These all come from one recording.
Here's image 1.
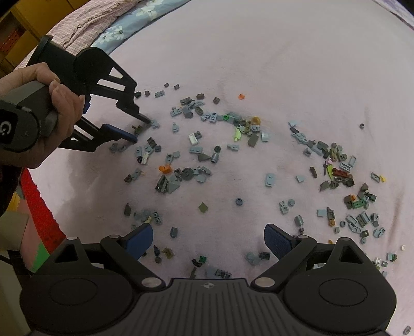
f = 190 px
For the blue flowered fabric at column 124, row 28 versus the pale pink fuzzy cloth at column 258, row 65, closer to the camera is the pale pink fuzzy cloth.
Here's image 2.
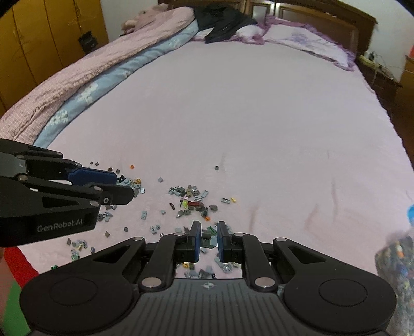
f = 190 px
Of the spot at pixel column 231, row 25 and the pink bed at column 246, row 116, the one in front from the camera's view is the pink bed at column 246, row 116.
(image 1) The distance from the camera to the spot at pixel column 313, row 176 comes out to 0.199 m.
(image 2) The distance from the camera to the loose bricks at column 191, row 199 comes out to 0.351 m.
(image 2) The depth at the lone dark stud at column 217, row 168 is 0.387 m.
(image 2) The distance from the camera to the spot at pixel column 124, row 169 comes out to 0.397 m.
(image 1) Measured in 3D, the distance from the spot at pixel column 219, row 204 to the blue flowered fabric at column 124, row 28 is 0.544 m.
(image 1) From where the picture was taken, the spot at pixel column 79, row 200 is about 0.253 m away.
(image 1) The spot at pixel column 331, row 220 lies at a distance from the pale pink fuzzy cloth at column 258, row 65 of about 0.254 m.
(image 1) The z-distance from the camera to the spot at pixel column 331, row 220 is 0.180 m.
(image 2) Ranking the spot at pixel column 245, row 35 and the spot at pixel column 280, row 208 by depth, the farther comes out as the spot at pixel column 245, row 35.
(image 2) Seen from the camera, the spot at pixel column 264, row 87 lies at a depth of 0.613 m.
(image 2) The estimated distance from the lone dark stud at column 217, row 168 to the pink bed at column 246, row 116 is 0.203 m.
